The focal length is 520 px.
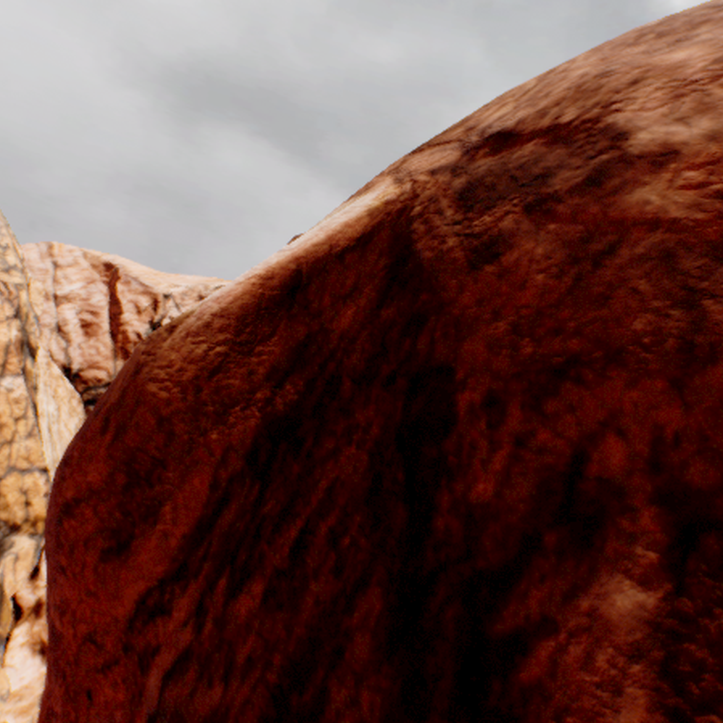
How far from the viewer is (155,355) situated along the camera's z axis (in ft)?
10.2

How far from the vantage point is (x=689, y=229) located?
174cm

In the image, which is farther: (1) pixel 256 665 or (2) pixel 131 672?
(2) pixel 131 672

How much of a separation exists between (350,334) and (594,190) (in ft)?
4.40

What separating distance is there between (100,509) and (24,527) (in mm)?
22789

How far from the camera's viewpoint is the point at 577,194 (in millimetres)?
2024

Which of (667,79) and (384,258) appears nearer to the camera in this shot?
(667,79)

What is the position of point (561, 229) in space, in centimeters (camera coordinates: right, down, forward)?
(79, -53, 202)

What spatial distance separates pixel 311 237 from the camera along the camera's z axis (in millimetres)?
3003

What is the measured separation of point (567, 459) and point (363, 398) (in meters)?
1.03

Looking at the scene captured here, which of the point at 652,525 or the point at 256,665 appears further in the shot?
the point at 256,665

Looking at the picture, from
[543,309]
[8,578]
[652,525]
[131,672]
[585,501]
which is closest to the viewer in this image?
[652,525]

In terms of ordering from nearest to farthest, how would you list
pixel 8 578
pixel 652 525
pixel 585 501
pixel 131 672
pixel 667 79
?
pixel 652 525 < pixel 585 501 < pixel 667 79 < pixel 131 672 < pixel 8 578

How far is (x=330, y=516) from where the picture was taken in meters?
2.56

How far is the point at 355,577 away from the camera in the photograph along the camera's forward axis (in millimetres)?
2376

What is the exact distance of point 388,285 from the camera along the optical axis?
2621mm

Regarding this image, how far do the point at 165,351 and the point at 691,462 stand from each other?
2.66 meters

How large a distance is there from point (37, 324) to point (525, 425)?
43.2 metres

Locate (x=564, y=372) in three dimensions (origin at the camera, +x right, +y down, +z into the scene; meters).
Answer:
(0.72, 0.03, 1.88)

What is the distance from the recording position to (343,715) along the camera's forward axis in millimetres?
2182

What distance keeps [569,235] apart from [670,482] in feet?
3.05

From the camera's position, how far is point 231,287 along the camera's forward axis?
3097 millimetres

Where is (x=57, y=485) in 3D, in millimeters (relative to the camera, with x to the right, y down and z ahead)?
(-1974, 785, 3396)
